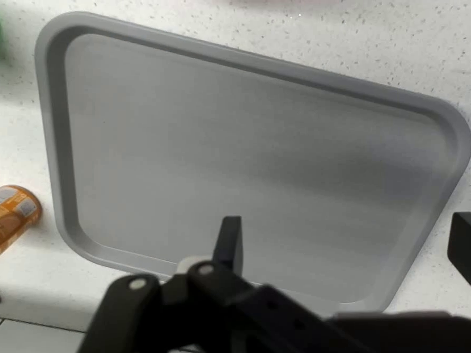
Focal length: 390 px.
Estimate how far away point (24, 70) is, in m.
0.385
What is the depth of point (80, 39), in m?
0.358
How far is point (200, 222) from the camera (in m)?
0.456
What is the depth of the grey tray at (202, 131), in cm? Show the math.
Physical size ≈ 41.1 cm
Edges: (44, 126), (434, 221)
Size in the image = √((434 − 44)² + (221 − 126)²) = 401 px
Depth = focal length × physical size ÷ size in the image = 390 × 41.1 ÷ 401 = 40.0 cm
